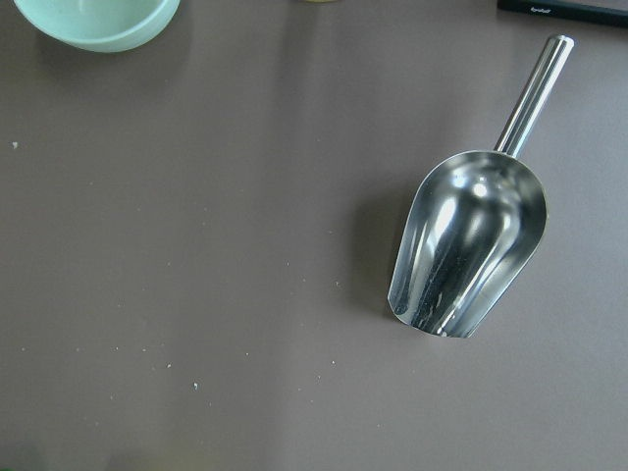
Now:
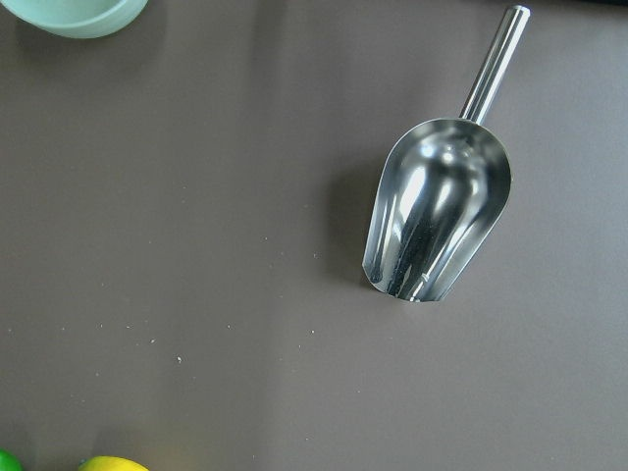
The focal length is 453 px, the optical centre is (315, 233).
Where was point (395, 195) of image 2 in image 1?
[425, 226]
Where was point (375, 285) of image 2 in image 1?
[399, 316]
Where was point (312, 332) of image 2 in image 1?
[332, 362]
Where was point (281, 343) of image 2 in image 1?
[300, 373]
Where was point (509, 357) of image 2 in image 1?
[535, 396]
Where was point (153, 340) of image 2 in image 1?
[169, 365]
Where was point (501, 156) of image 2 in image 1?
[538, 192]
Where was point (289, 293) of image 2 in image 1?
[310, 322]
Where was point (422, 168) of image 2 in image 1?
[452, 198]
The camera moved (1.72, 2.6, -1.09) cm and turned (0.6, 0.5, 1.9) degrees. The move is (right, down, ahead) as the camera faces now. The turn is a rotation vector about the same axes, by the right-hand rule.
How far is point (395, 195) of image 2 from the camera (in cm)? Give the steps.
Same point in image 1: (425, 226)
Lens distortion: small
Corrected for the turn = (425, 226) rotated by (-0.6, -0.5, -1.9) degrees = (421, 227)
Shift in y = 227 - 195 = 32 px
Pixels from centre = 227 - 233 = -6 px
Depth = (focal length * move down - pixels from centre * move ahead) / shift = (453 * 2.6 - (-6) * (-1.09)) / 32 = (1177.8 - 6.54) / 32 = 1171.26 / 32 = 36.6 cm
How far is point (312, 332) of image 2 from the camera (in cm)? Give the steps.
Same point in image 1: (332, 362)
Lens distortion: small
Corrected for the turn = (332, 362) rotated by (-0.6, -0.5, -1.9) degrees = (332, 367)
Shift in y = 367 - 332 = 35 px
Pixels from centre = 367 - 233 = 134 px
Depth = (focal length * move down - pixels from centre * move ahead) / shift = (453 * 2.6 - 134 * (-1.09)) / 35 = (1177.8 - (-146.06)) / 35 = 1323.86 / 35 = 37.8 cm
